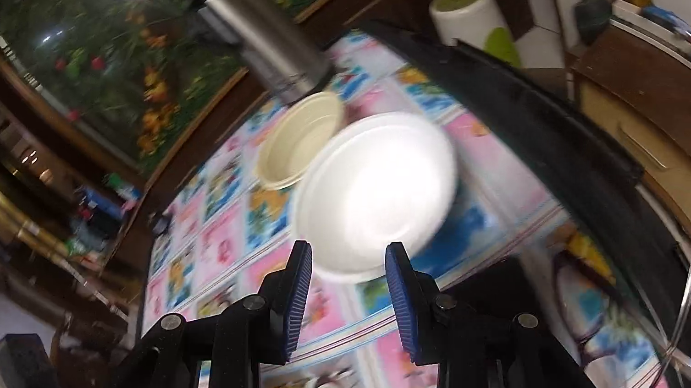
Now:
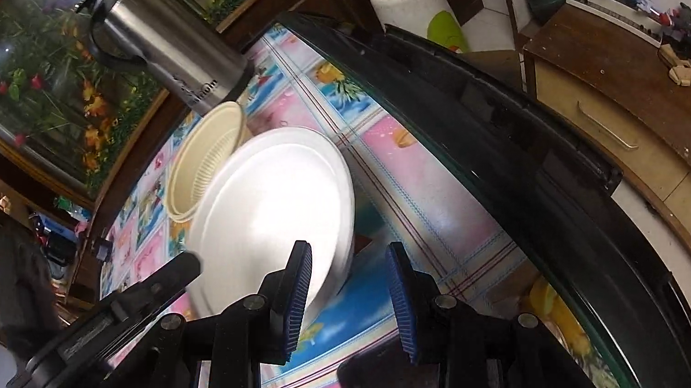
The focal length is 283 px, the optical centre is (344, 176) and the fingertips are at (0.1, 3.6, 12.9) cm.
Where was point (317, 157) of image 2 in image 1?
[422, 134]
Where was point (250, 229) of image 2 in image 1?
[346, 199]
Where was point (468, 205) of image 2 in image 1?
[528, 179]
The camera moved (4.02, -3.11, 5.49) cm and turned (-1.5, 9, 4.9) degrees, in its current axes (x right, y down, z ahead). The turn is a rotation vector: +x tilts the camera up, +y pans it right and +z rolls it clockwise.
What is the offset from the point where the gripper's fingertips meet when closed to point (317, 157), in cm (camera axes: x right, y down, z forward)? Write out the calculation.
Same point in image 1: (422, 134)
Lens distortion: small
Corrected for the turn = (422, 134) rotated by (1.5, -9, -4.9) degrees = (372, 123)
Parallax in x = 372 - 317 = 55 px
Pixels from centre = 372 - 344 = 28 px
Depth = (focal length · move right - pixels from centre · move ahead) / parallax = (283 · 4.02 - 28 · 5.49) / 55 = (1137.66 - 153.72) / 55 = 983.94 / 55 = 17.9 cm
Right of the camera = (x - centre x) · depth / focal length = (317 - 344) · 17.9 / 283 = -1.7 cm
Down from the camera = (y - centre y) · depth / focal length = (157 - 176) · 17.9 / 283 = -1.2 cm
From the fingertips = (right, down, depth) - fingertips = (-1.7, -1.2, 17.9) - (0.1, 3.6, 12.9) = (-1.8, -4.8, 5.0) cm
Between the fingers? no
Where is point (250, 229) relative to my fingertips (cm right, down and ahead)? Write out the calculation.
Same point in image 1: (346, 199)
Lens distortion: too large to triangulate
Depth ≈ 20.0 cm
Right of the camera ≈ -7.0 cm
Down from the camera ≈ 4.0 cm
From the fingertips = (right, down, depth) - fingertips = (-7.0, 4.0, 20.0) - (0.1, 3.6, 12.9) = (-7.1, 0.4, 7.1) cm
Between the fingers? no
